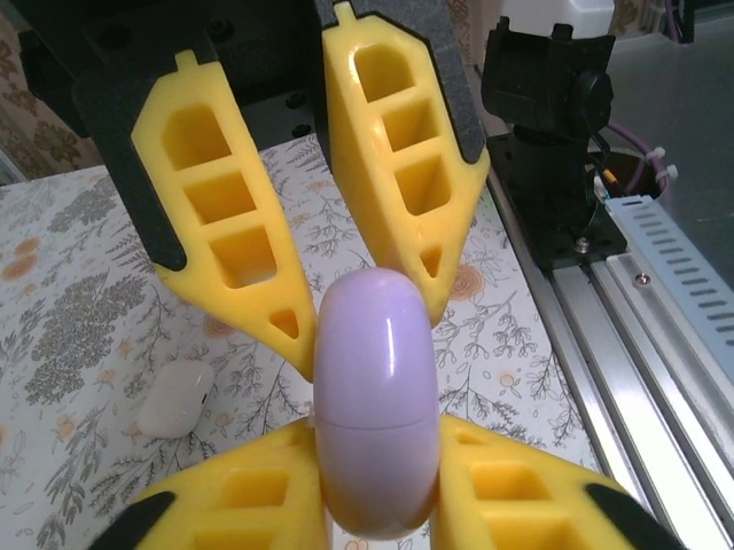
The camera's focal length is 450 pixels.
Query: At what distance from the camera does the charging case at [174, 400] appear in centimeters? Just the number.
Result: 33.5
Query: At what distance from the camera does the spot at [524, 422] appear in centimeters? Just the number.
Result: 27.8
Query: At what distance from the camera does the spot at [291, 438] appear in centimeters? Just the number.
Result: 7.8
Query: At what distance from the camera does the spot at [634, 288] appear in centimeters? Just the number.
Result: 33.0
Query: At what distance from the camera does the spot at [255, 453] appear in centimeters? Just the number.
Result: 7.3
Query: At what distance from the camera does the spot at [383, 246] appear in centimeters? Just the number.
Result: 9.8
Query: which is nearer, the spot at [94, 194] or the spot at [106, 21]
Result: spot at [106, 21]
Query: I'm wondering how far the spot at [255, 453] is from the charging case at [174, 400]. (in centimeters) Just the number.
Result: 29.9
